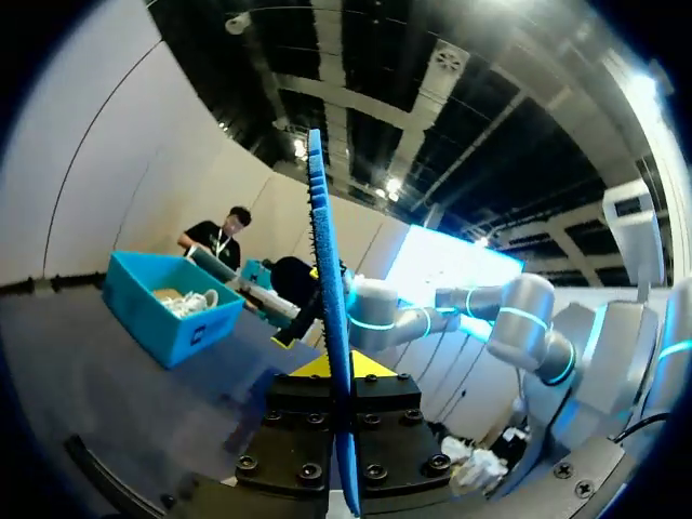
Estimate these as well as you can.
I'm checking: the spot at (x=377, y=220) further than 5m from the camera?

no

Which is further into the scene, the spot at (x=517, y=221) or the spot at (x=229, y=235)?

the spot at (x=517, y=221)

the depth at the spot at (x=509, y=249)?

5.14m

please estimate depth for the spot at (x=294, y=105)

4.48m

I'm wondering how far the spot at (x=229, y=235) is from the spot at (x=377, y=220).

1.45m

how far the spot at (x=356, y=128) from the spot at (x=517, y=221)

4.52m

